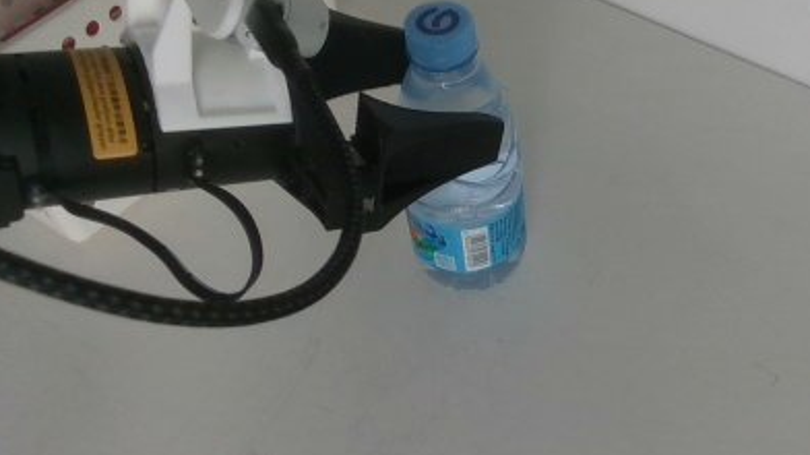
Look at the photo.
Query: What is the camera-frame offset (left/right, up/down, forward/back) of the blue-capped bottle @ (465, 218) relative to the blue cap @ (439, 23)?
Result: right 0.9 centimeters, down 8.2 centimeters, forward 6.2 centimeters
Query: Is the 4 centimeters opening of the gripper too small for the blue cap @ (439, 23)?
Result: no
